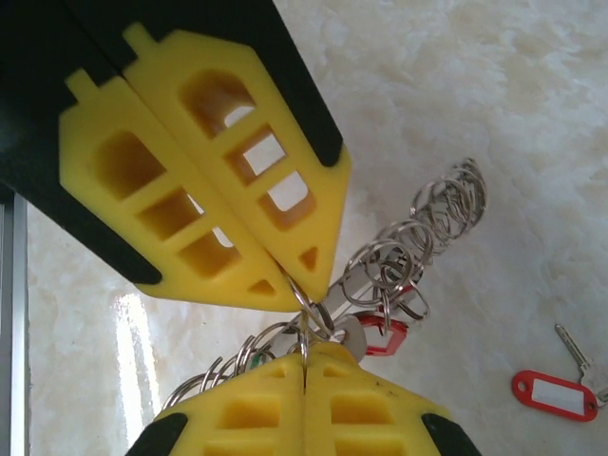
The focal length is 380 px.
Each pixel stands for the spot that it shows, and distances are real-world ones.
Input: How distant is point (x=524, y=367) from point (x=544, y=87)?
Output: The real-world distance between point (x=544, y=87) and point (x=524, y=367) is approximately 26.5 centimetres.
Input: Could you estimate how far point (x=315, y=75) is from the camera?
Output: Measured from the camera, point (x=315, y=75) is 37.2 centimetres away.
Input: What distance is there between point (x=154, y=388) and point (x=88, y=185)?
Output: Point (x=154, y=388) and point (x=88, y=185) are 22.5 centimetres apart.
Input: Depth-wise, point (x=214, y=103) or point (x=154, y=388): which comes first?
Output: In this photo, of point (x=214, y=103) and point (x=154, y=388), the one closer to the camera is point (x=214, y=103).
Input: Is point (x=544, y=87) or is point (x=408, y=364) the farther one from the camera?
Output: Of point (x=544, y=87) and point (x=408, y=364), the more distant from the viewpoint is point (x=544, y=87).
